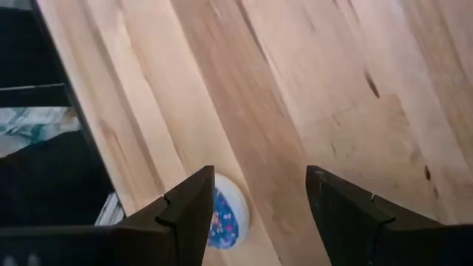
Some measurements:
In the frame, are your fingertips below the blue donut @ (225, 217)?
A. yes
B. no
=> B.
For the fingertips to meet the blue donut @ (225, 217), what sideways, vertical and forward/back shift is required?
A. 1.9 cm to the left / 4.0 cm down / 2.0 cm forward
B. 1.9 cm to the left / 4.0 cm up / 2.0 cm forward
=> A.
